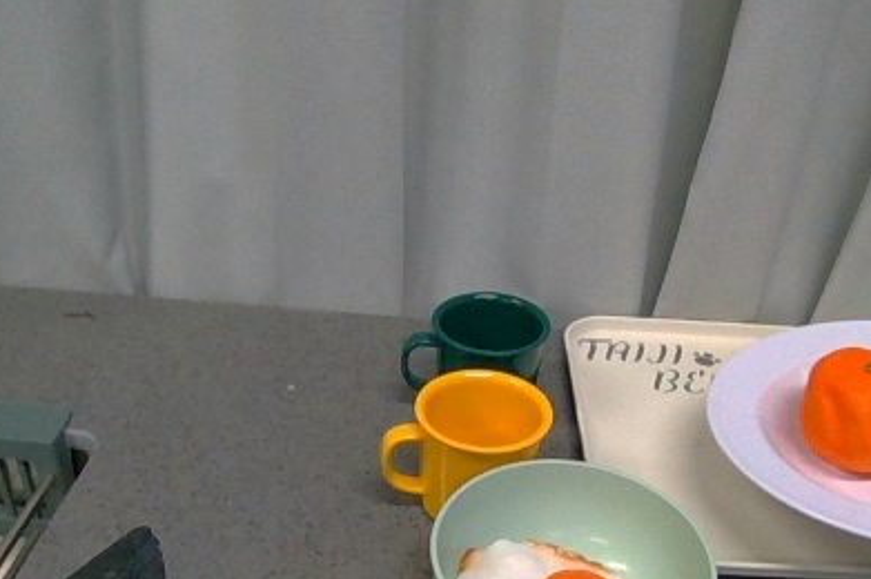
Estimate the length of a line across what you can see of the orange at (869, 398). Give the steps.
Physical size ≈ 7.7 cm
Edge pixels: (869, 348), (869, 477)
Apparent size = 477 − 348 = 129 px
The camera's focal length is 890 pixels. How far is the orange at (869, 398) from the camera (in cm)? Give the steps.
Depth = focal length × physical size ÷ apparent size = 890 × 7.7 ÷ 129 = 53.1 cm
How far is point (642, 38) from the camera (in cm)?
58.2
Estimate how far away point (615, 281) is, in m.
0.688
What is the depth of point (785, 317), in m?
0.707
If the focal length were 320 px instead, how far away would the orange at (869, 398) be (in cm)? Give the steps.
Depth = focal length × physical size ÷ apparent size = 320 × 7.7 ÷ 129 = 19.1 cm
